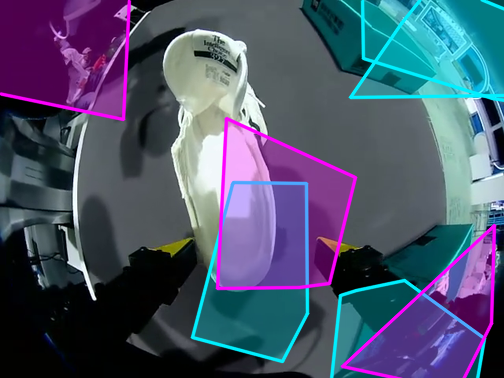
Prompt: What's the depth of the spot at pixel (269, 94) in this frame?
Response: 10.0 in

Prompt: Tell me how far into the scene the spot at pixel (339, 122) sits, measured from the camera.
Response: 9.9 in

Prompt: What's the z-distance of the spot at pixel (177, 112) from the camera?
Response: 9.6 in

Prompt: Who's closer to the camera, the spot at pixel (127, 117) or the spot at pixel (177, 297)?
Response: The spot at pixel (177, 297)

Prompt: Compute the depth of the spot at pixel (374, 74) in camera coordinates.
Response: 10.2 in

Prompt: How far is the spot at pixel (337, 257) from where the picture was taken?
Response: 3.2 in

